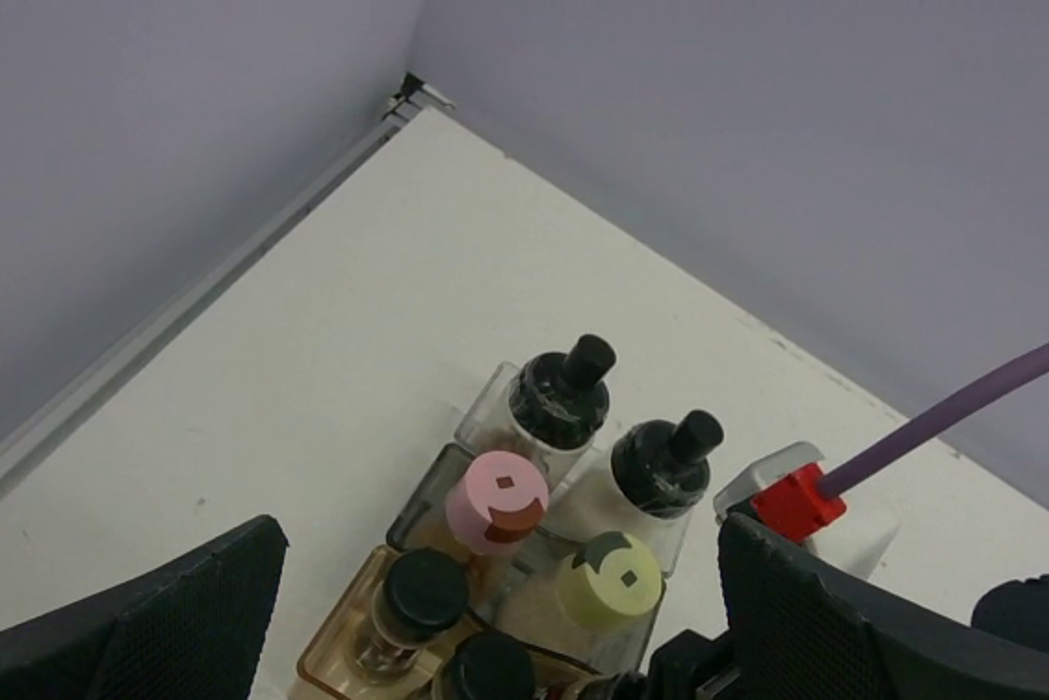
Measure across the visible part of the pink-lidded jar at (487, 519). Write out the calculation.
True size ≈ 4.6 cm
Edge pixels: (452, 488), (518, 546)
Size in the image = √((518 − 452)² + (546 − 488)²) = 88 px
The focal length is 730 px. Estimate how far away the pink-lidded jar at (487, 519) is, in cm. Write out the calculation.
Depth = focal length × true size ÷ size in the image = 730 × 4.6 ÷ 88 = 38.2 cm
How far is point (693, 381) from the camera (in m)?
0.65
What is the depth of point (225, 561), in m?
0.12
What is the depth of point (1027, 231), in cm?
62.1
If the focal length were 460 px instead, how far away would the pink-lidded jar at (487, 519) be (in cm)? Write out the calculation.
Depth = focal length × true size ÷ size in the image = 460 × 4.6 ÷ 88 = 24.0 cm
